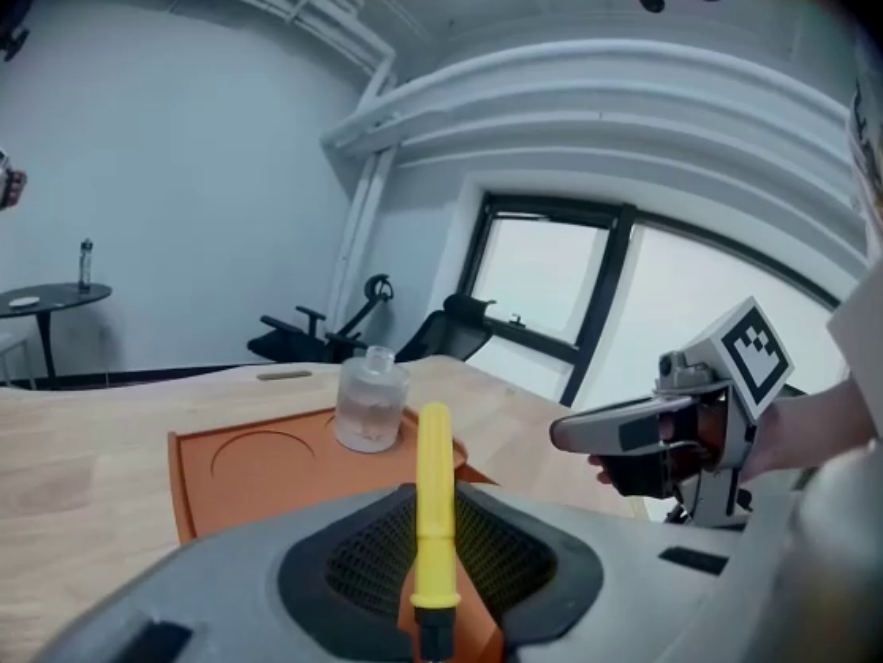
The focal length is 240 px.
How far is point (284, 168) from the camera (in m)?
1.278
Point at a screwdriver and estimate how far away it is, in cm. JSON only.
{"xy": [431, 500], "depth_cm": 10.0}
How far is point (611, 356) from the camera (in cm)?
108.4
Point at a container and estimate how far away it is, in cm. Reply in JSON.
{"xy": [367, 405], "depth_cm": 19.6}
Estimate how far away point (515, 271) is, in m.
1.411
